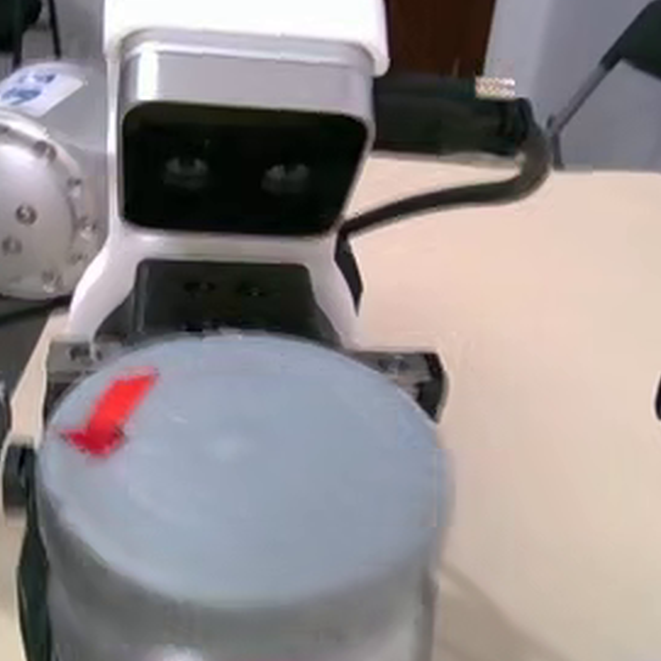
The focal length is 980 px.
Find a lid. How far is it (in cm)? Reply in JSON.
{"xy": [271, 479], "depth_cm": 9.9}
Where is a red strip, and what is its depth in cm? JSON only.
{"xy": [120, 398], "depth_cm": 10.9}
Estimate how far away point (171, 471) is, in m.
0.098
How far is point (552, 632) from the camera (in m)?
0.348
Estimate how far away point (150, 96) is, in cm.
15.0
